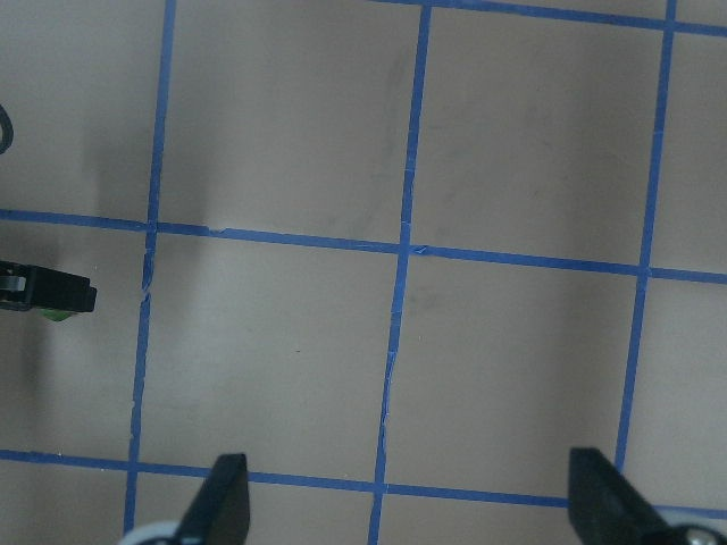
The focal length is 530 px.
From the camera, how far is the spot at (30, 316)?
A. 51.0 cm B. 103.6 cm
A. 51.0 cm
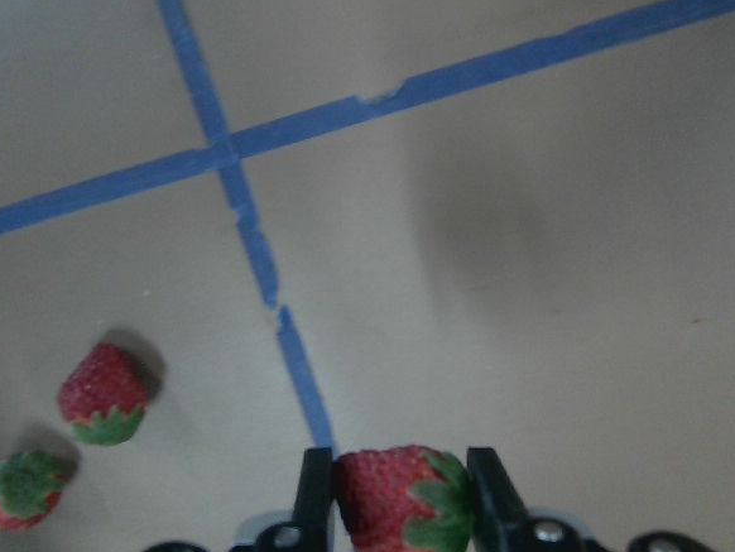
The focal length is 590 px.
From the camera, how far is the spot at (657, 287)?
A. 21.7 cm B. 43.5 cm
A. 21.7 cm
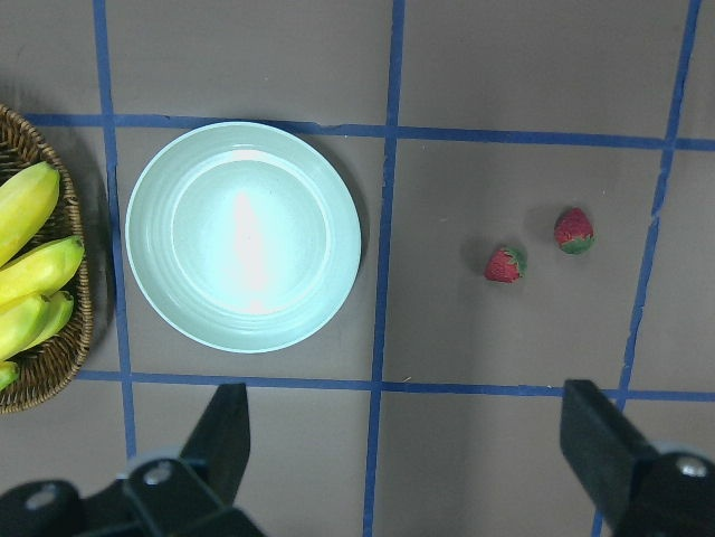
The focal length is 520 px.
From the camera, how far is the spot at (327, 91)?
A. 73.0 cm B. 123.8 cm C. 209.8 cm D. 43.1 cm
D. 43.1 cm
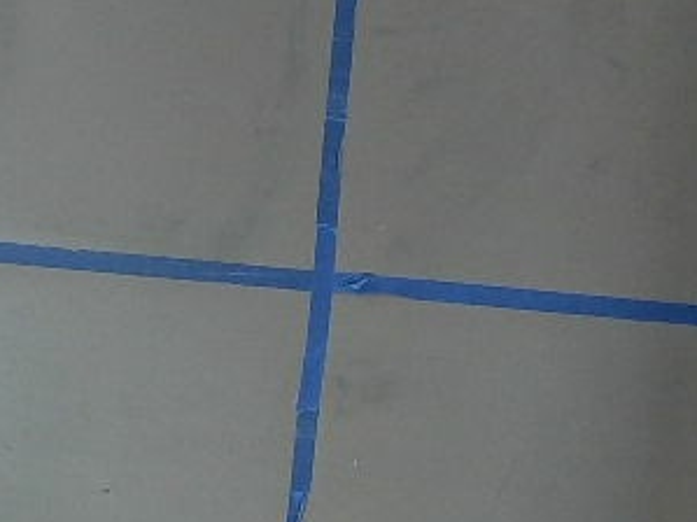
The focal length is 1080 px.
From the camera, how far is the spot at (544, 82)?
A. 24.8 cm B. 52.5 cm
B. 52.5 cm
